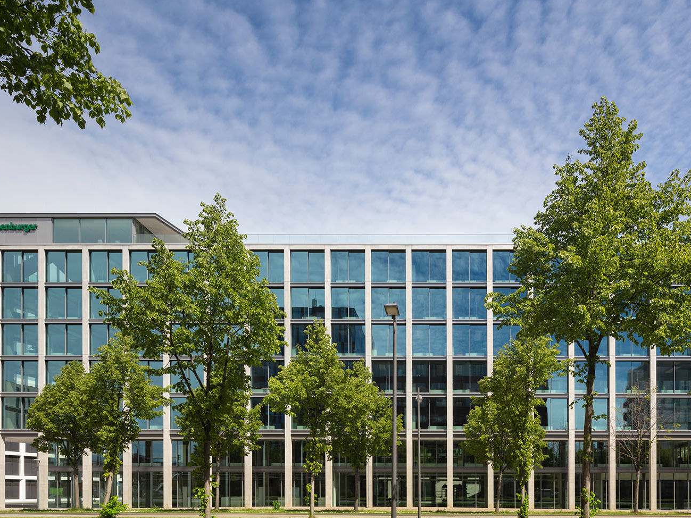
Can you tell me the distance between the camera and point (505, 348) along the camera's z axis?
4982 cm

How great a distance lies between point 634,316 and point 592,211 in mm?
3998

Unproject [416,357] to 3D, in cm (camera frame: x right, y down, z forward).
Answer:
(652, 906, 6493)

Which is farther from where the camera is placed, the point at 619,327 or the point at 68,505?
the point at 68,505

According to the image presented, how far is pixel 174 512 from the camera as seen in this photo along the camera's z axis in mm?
48330

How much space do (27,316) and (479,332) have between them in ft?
137

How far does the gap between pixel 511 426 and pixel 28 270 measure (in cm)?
4470

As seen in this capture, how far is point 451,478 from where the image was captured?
210ft

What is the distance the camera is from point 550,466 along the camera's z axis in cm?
6393

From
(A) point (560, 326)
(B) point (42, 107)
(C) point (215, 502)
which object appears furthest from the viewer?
(C) point (215, 502)

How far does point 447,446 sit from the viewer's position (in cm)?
6453

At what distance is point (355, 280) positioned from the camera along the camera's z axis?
2591 inches

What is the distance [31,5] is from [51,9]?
261 mm

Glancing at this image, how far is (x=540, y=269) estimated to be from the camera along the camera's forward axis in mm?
23751

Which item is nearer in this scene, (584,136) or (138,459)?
(584,136)

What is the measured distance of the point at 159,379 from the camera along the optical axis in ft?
206

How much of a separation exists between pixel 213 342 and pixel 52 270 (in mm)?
45318

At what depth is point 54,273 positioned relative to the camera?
63.4 meters

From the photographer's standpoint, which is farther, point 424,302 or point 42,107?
point 424,302

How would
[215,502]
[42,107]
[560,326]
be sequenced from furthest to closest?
1. [215,502]
2. [560,326]
3. [42,107]

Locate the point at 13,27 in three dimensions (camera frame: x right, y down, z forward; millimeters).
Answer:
(-4139, -2876, 8533)

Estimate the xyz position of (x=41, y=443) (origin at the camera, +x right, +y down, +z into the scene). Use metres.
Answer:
(-22.27, 13.56, 50.20)

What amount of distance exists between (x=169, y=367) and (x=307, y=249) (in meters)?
42.2
